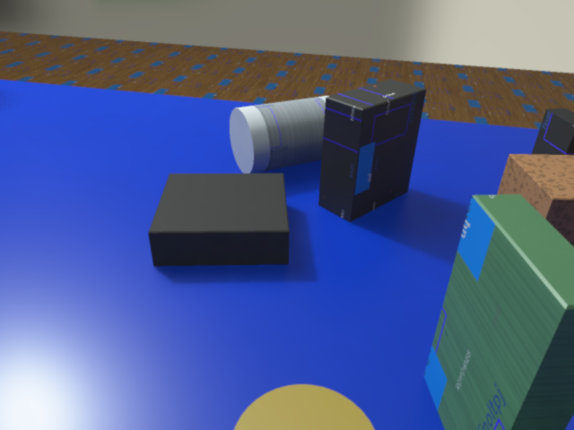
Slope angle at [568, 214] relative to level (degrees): 90°
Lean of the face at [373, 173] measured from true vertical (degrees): 0°
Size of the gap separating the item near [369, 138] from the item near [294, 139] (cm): 3.5 cm
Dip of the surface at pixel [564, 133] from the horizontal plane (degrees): 90°
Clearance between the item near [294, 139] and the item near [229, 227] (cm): 3.1 cm
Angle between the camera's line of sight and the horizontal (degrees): 32°
